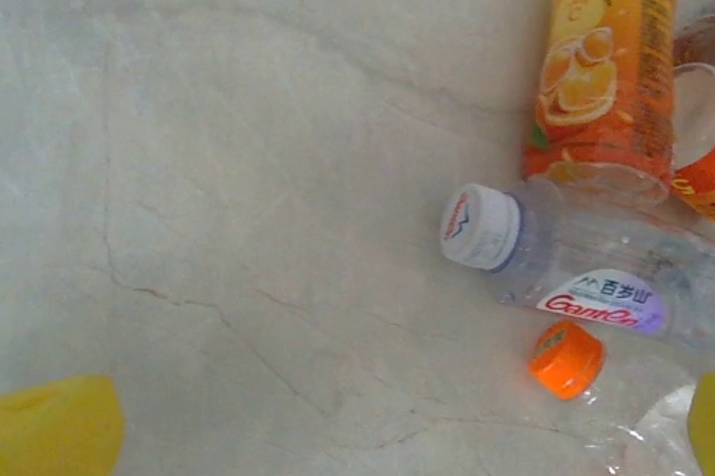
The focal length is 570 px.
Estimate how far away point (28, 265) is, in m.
0.182
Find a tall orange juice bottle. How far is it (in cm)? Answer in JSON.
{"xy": [602, 116], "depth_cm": 23.0}
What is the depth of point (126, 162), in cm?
20.0
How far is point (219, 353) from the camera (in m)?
0.203
